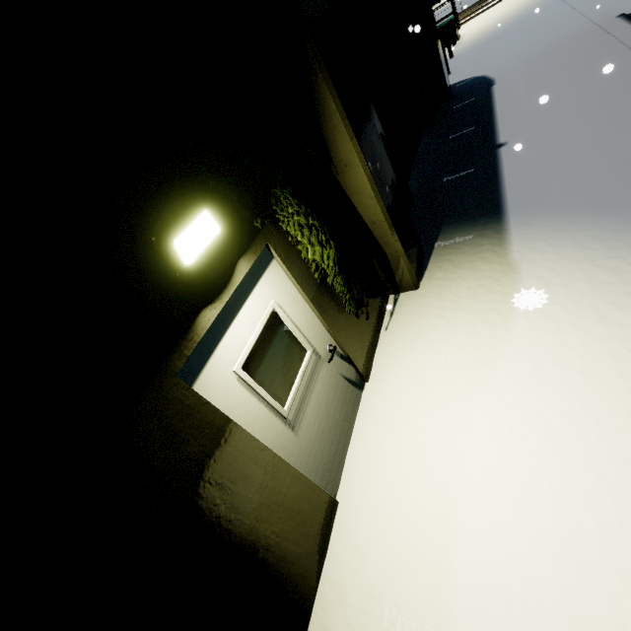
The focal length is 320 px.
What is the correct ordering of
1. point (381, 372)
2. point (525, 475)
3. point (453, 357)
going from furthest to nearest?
point (381, 372), point (453, 357), point (525, 475)

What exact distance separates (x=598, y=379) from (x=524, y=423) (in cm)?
80

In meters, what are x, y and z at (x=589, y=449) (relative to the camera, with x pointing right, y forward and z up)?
(2.32, 2.67, -1.13)

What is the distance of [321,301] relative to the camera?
3.63 metres

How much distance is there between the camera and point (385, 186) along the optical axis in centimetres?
440

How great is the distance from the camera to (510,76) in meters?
9.82

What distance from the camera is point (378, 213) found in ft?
14.3

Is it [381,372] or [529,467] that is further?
[381,372]

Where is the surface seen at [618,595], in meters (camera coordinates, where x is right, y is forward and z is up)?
(2.00, 2.08, -1.84)

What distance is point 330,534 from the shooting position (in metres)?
3.21

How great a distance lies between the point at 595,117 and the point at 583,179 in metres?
2.21

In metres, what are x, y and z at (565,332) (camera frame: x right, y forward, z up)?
(2.73, 3.45, -0.19)

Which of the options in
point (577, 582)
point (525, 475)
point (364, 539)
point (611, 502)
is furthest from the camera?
point (364, 539)

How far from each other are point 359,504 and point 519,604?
1.44 metres

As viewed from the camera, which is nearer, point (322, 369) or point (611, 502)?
point (611, 502)

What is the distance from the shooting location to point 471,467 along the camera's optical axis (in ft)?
9.83

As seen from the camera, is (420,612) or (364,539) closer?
(420,612)

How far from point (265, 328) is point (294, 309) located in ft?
1.54

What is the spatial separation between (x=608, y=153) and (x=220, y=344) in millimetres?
6705

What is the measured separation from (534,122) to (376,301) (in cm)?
604

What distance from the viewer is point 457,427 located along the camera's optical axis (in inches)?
131

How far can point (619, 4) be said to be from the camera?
10.1 metres

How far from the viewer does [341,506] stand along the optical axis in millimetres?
3363
